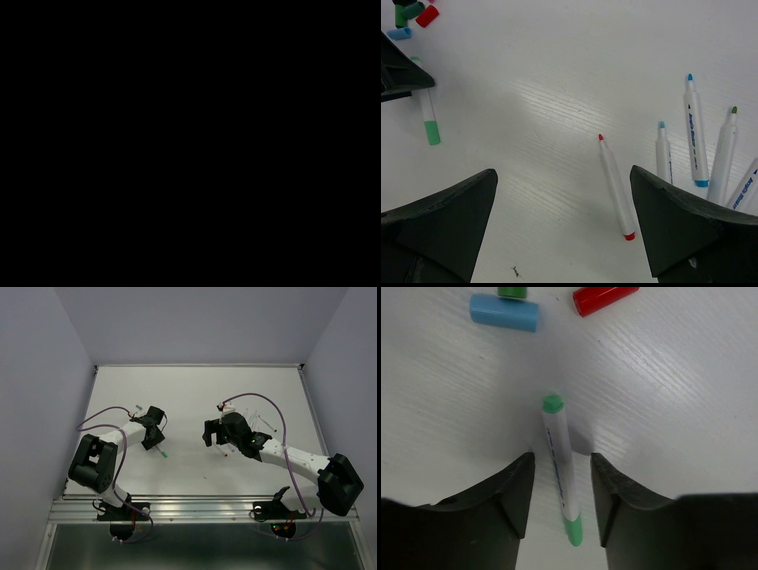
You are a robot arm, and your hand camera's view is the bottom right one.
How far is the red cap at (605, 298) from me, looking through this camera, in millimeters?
106 millimeters
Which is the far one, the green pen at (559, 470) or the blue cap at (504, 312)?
The green pen
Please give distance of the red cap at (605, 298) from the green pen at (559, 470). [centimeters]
10.0 centimeters
